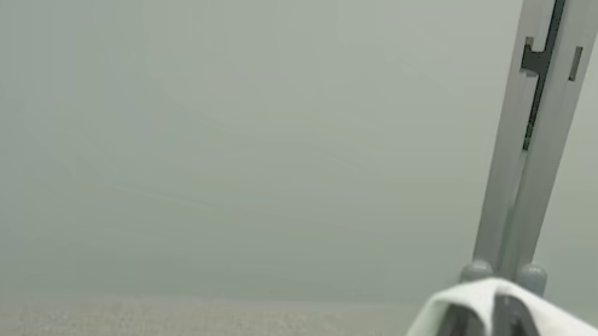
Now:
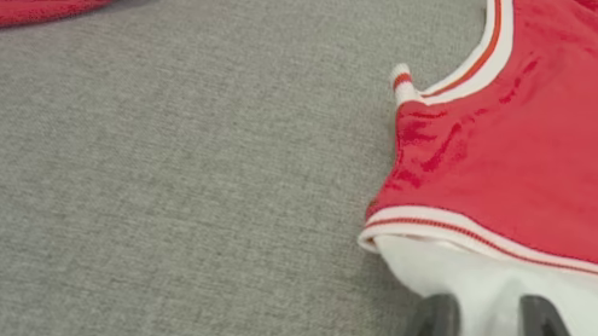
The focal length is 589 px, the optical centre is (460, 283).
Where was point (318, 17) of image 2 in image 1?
out of view
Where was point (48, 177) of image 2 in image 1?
out of view
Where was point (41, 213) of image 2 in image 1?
out of view
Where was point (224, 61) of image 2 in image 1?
out of view
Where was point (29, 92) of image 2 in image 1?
out of view
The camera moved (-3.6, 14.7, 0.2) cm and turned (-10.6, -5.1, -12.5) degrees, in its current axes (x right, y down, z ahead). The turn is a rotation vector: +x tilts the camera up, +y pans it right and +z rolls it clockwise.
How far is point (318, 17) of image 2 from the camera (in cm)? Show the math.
Match in image 1: out of view, so can't triangulate
Depth ≈ 25.6 cm
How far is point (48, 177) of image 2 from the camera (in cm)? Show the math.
Match in image 1: out of view, so can't triangulate
Depth ≈ 16.2 cm
